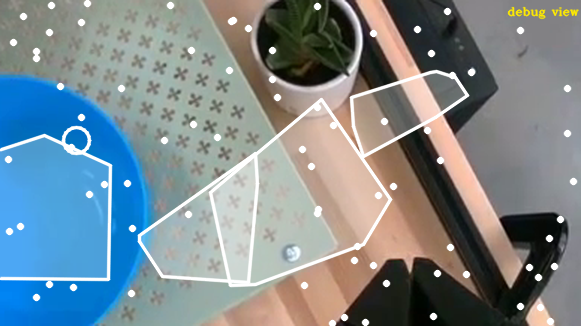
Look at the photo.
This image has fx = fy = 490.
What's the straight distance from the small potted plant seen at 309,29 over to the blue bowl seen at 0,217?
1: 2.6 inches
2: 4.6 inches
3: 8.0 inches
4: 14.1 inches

3: 8.0 inches

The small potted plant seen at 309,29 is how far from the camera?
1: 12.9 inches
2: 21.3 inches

1: 12.9 inches

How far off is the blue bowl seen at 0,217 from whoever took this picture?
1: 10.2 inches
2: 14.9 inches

1: 10.2 inches

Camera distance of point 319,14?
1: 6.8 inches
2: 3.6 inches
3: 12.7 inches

3: 12.7 inches

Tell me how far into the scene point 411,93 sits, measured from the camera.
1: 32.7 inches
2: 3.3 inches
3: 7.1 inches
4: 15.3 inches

4: 15.3 inches

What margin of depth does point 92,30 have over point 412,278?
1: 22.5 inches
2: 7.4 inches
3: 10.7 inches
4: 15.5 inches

2: 7.4 inches

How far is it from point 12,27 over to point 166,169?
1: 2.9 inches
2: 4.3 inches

2: 4.3 inches

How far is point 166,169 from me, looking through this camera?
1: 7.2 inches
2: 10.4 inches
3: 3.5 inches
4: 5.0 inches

2: 10.4 inches

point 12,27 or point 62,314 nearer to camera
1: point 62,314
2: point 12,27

1: point 62,314

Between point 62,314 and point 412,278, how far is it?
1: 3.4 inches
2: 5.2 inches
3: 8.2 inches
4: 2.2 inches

3: 8.2 inches

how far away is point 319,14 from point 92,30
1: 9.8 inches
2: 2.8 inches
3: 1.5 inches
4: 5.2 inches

4: 5.2 inches

